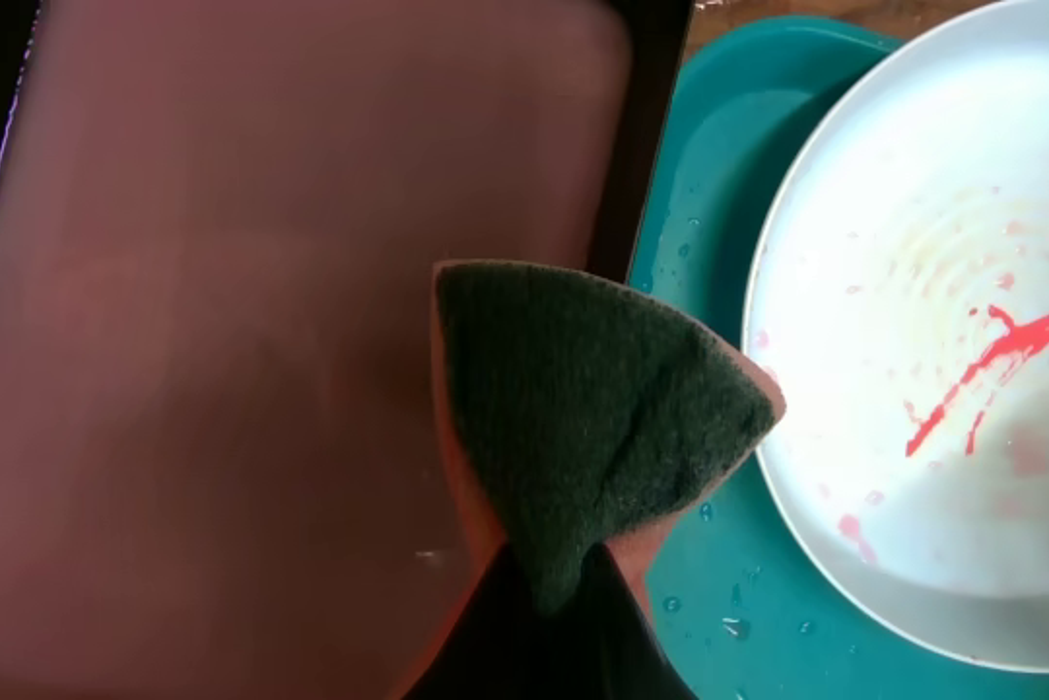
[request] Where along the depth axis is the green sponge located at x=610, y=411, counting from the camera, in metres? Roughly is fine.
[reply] I'd say 0.09 m.
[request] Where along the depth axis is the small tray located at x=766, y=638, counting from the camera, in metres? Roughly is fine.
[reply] I'd say 0.19 m.
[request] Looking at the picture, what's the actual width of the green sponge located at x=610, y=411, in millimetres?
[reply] roughly 48 mm
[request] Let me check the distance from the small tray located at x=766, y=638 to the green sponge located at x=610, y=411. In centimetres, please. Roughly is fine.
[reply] ~14 cm
